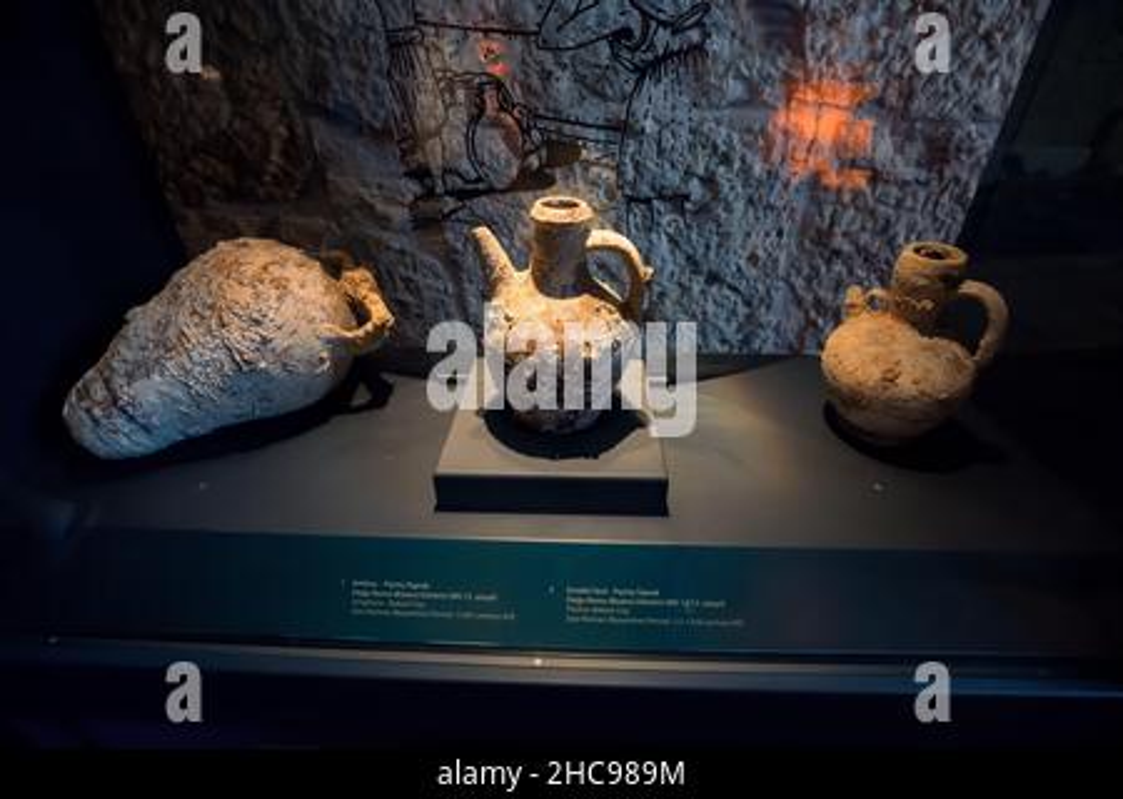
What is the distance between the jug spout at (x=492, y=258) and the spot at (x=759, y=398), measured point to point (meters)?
Roughly 0.397 meters in a straight line.
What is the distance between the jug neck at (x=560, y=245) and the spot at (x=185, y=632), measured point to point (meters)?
Roughly 0.537 meters in a straight line.
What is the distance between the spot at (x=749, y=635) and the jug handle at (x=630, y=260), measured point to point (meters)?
Roughly 0.392 meters in a straight line.
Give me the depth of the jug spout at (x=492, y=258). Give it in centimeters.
Roughly 83.6 centimeters.
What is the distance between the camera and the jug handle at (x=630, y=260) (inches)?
The jug handle at (x=630, y=260) sits about 32.5 inches away.
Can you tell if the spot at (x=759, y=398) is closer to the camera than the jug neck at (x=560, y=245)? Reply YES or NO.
NO
